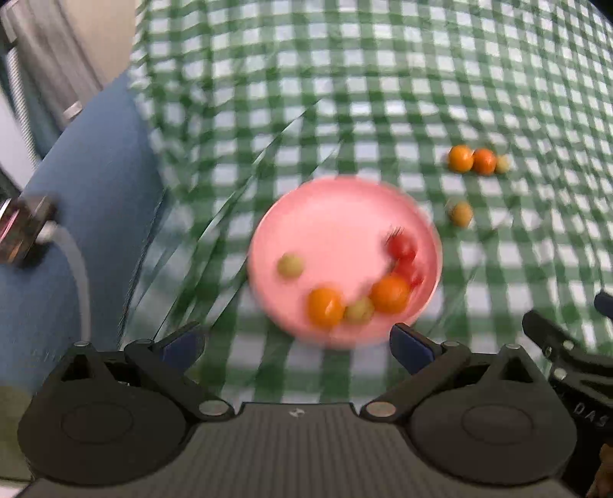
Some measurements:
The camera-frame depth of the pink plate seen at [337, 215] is 32.7 centimetres.
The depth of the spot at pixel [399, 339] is 12.5 centimetres.
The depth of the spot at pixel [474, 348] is 23.1 centimetres.
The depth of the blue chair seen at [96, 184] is 23.7 centimetres.
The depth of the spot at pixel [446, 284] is 27.2 centimetres.
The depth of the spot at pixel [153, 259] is 30.1 centimetres.
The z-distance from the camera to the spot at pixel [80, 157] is 24.1 centimetres.
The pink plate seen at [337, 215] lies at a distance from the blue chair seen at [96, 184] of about 27.4 centimetres.
